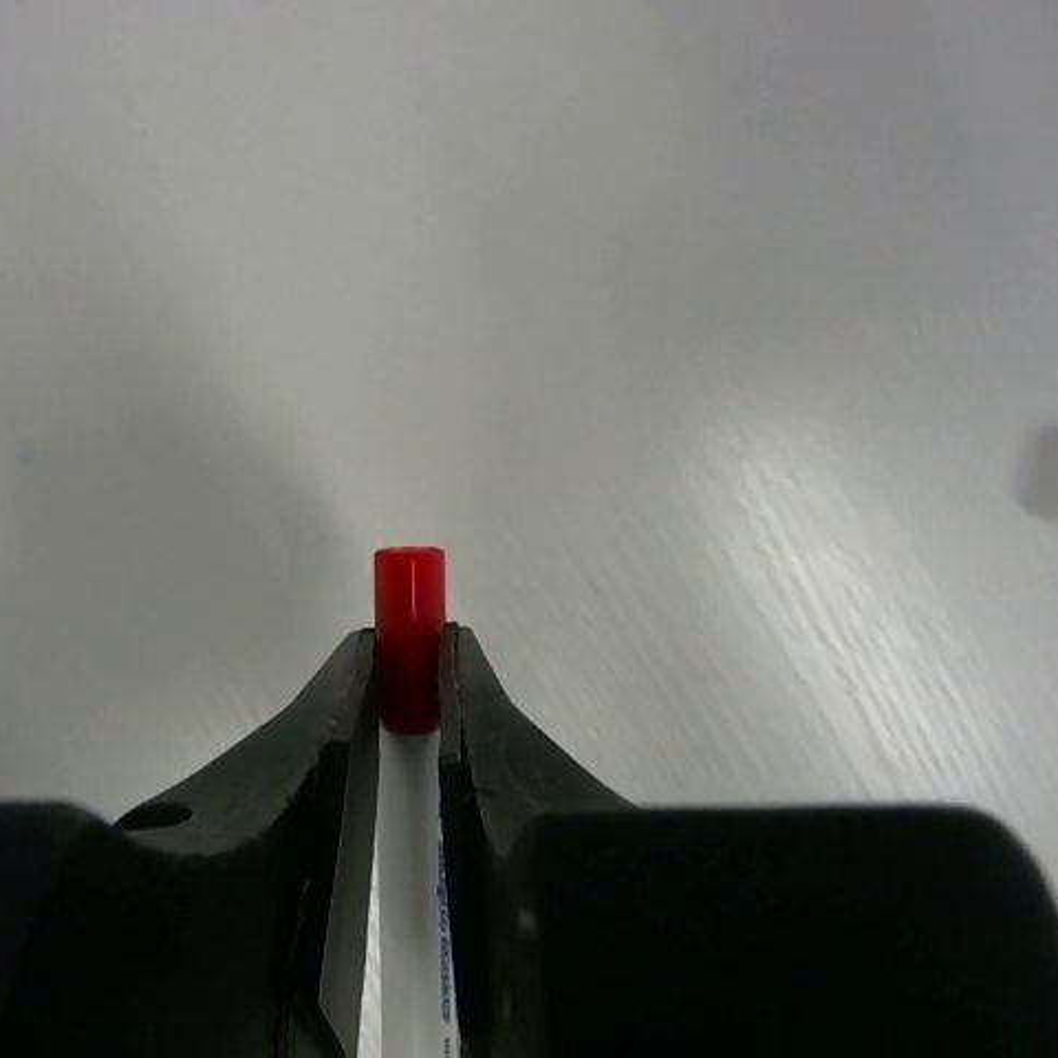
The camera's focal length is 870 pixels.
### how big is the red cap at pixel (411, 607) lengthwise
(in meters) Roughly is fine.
I'd say 0.03 meters.

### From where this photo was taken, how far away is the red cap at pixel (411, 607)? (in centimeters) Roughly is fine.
I'd say 14 centimeters.

